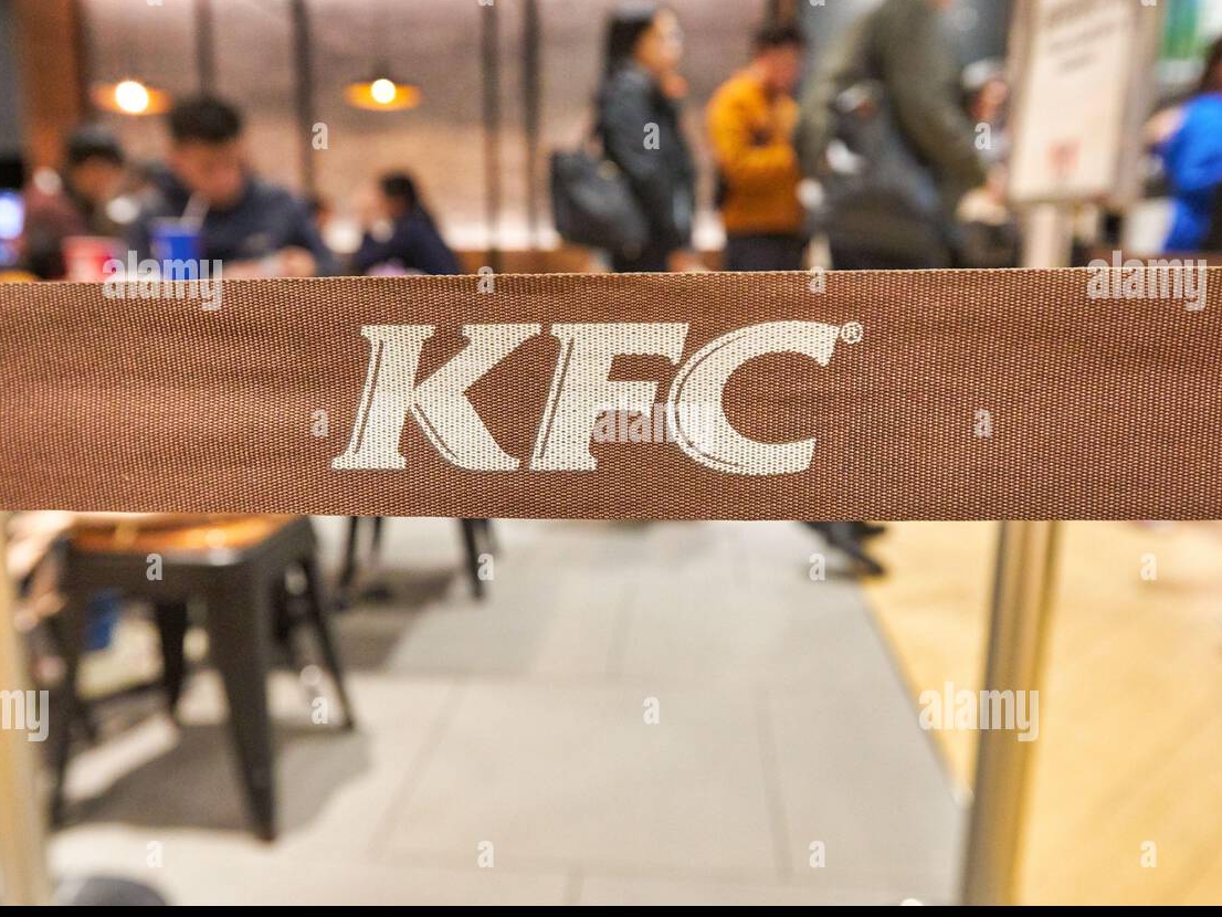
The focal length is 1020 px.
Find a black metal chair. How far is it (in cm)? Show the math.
Location: (232, 622)
Edges: (103, 527), (350, 728)
Size in pixels = √((350 − 103)² + (728 − 527)²) = 318 px
True size ≈ 54.2 cm
Distance = focal length × true size / size in pixels = 1020 × 54.2 / 318 = 173.8 cm
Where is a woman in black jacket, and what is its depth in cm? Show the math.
Location: (649, 133)
Edges: (634, 3), (666, 270)
Size in pixels = √((666 − 634)² + (270 − 3)²) = 269 px
True size ≈ 83.1 cm
Distance = focal length × true size / size in pixels = 1020 × 83.1 / 269 = 315.1 cm
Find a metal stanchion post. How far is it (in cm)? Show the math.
Location: (1013, 647)
Edges: (991, 900), (1054, 206)
Size in pixels = √((1054 − 991)² + (900 − 206)²) = 697 px
True size ≈ 90.3 cm
Distance = focal length × true size / size in pixels = 1020 × 90.3 / 697 = 132.1 cm
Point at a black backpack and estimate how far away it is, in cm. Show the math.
Location: (596, 201)
Edges: (562, 150), (632, 257)
Size in pixels = √((632 − 562)² + (257 − 150)²) = 128 px
True size ≈ 38.4 cm
Distance = focal length × true size / size in pixels = 1020 × 38.4 / 128 = 306.0 cm
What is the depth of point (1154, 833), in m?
1.737
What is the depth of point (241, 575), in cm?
169.6
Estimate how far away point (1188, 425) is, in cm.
99.6
